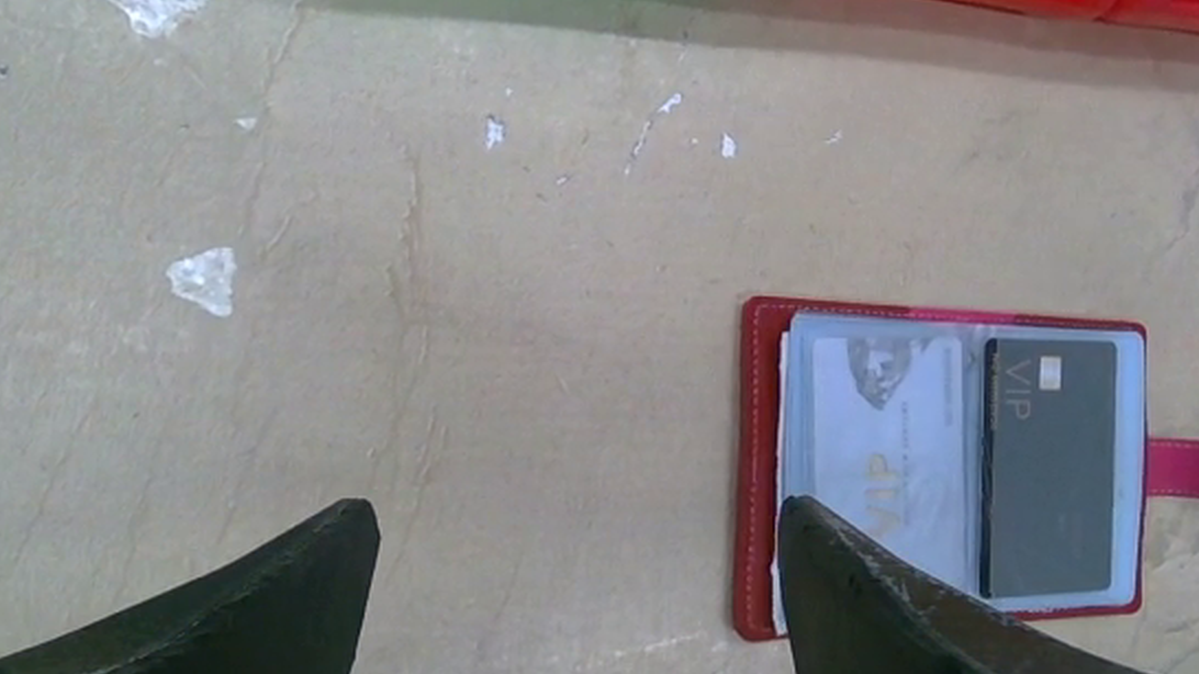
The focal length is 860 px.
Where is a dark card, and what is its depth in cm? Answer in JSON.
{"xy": [1050, 466], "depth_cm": 28.4}
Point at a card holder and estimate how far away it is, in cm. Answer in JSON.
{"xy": [940, 466], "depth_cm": 27.1}
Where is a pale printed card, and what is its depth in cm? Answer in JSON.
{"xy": [875, 437], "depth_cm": 26.4}
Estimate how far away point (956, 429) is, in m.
0.273
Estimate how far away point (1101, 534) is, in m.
0.290
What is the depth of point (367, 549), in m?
0.144
